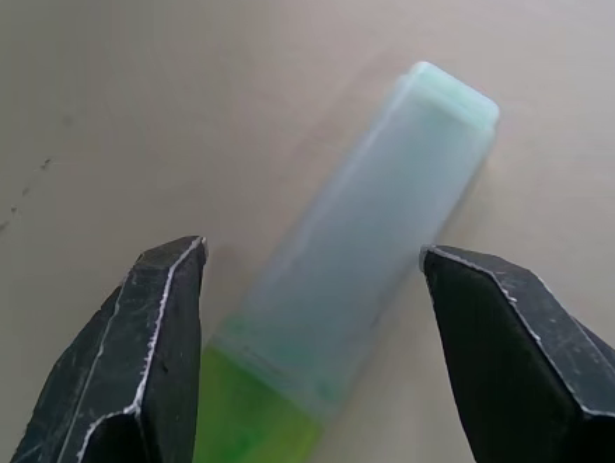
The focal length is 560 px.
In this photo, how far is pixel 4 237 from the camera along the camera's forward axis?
0.103 metres

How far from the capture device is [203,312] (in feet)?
0.350

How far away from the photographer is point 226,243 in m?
0.111

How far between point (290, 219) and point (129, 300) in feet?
0.163

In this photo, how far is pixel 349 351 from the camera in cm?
10.0

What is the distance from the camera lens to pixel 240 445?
93 mm

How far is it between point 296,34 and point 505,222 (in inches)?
2.49

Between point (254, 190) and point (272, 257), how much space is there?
0.016m

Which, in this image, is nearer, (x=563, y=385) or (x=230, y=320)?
(x=563, y=385)

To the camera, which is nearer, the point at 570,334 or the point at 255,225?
the point at 570,334

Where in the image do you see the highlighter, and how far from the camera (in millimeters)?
(350,267), 104 millimeters

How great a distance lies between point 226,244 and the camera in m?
0.111

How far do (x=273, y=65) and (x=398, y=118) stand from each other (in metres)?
0.032

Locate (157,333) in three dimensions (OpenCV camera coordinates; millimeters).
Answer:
(-18, 12, 66)

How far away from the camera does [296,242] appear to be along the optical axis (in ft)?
0.351

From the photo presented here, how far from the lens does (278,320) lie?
99 millimetres

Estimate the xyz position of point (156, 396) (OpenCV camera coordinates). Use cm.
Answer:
(-1.7, 1.9, 6.3)
